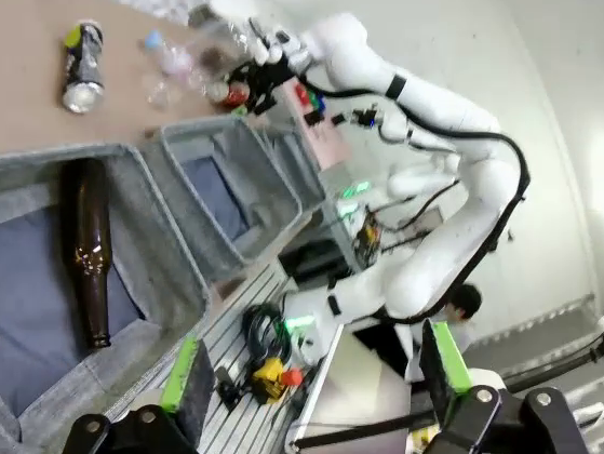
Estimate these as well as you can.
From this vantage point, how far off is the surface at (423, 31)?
3.022 metres
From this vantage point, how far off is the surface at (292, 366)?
0.954 metres
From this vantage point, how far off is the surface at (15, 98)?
0.347 metres
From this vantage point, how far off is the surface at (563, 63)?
2.287 metres
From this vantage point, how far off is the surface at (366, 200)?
2.138 metres
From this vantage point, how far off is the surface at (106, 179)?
0.414 metres
